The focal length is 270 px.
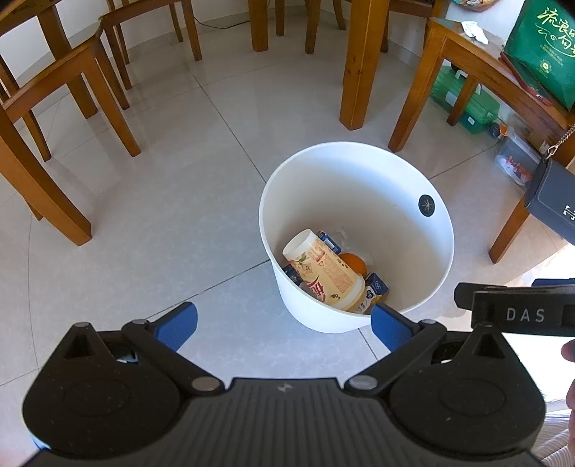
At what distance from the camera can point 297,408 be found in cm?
5.0

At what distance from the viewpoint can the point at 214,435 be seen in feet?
0.134

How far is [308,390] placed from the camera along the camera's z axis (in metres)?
0.057

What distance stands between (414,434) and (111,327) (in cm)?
63.1

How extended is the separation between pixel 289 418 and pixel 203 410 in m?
0.019

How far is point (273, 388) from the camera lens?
0.057m

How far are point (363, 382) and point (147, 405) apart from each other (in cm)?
5.3

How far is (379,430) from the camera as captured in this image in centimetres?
4.2

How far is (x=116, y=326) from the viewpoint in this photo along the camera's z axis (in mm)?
480

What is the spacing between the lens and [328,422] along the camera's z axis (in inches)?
1.80

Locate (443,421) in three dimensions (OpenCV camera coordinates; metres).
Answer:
(0.033, 0.039, 0.040)

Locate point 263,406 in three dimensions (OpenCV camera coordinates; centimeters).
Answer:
(-0.6, 3.7, 5.1)

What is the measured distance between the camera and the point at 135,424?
0.129 ft

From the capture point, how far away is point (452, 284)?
52.5 centimetres

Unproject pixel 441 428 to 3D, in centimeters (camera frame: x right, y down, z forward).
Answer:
(3.2, 4.0, 3.9)
